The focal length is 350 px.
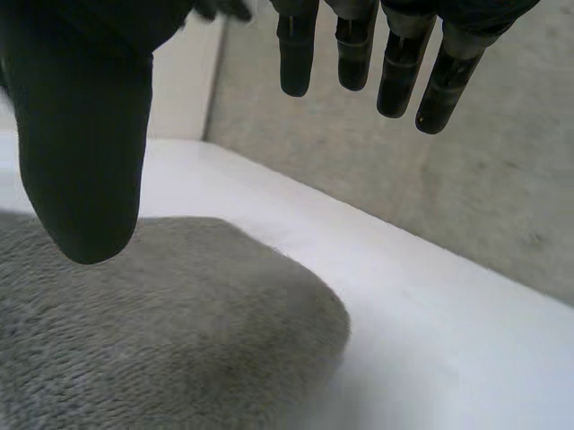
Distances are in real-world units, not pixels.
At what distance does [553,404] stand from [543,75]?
443mm

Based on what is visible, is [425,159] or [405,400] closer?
[405,400]

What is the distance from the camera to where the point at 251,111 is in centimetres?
86.2

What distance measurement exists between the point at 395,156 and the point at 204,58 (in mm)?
535

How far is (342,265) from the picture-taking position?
1.409ft

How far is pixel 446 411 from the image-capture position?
0.25 metres

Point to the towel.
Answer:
[161,331]

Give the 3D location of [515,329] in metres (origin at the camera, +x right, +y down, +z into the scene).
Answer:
(0.265, 0.135, 0.401)

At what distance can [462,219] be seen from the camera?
595 millimetres

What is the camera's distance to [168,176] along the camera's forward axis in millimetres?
593

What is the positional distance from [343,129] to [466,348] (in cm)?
48.4

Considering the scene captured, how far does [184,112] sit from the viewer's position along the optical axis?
0.89 metres

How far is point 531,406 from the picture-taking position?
28.3cm

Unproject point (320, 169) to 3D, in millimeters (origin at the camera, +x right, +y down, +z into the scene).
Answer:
(79, -91, 758)

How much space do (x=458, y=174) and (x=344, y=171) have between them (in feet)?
0.71

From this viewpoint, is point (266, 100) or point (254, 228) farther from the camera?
point (266, 100)

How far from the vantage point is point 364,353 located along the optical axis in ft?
0.95

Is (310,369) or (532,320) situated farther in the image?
(532,320)
